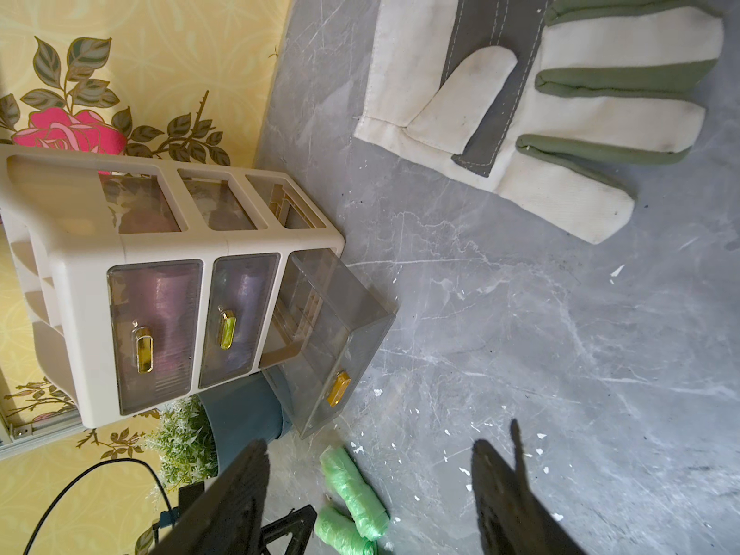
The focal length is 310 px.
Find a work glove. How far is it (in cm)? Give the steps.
Pixel: (533, 120)
Endpoints: (371, 67), (699, 132)
Size in pixels = √((699 − 371)² + (132 − 67)²) = 334 px
Physical size ≈ 25.3 cm
Depth = focal length × physical size ÷ size in pixels = 310 × 25.3 ÷ 334 = 23.5 cm
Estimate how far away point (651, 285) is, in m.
0.187
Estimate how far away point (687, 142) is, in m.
0.159
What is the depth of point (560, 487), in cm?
23.8
